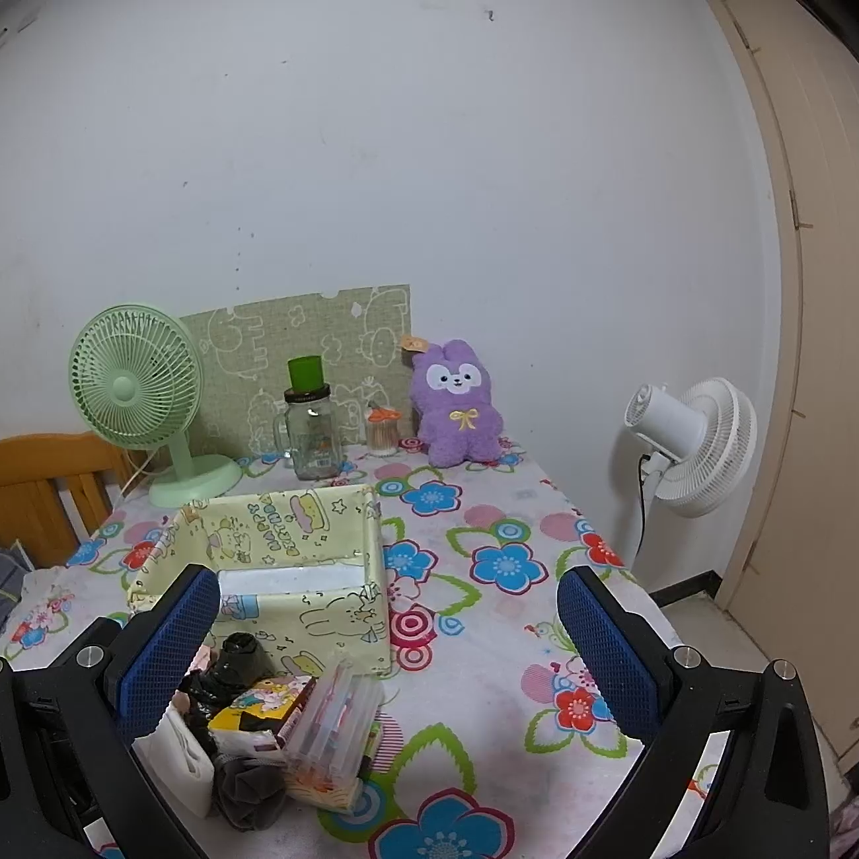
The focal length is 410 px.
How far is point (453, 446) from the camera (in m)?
0.630
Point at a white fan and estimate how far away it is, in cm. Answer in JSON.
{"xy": [705, 433], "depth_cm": 60.2}
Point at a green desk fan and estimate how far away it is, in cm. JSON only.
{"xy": [135, 374], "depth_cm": 46.7}
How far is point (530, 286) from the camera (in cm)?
69.2
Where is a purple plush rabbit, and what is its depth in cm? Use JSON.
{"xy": [462, 425], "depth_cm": 62.8}
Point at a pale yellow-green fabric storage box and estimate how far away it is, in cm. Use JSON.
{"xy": [308, 628], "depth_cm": 26.8}
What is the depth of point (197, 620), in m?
0.093
